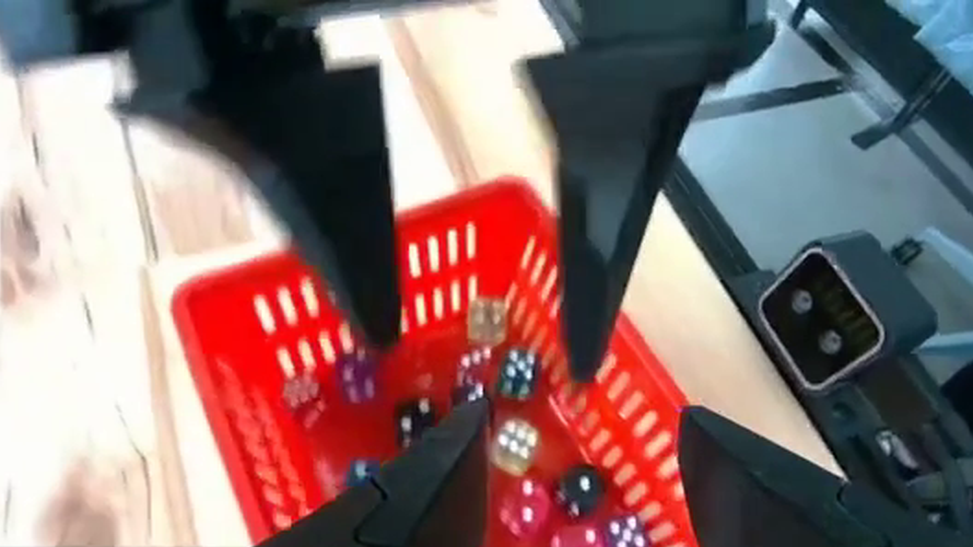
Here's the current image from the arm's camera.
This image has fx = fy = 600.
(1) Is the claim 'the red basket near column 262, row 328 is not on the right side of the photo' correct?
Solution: Yes.
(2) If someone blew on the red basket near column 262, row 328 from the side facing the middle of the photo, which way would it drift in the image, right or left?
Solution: Left.
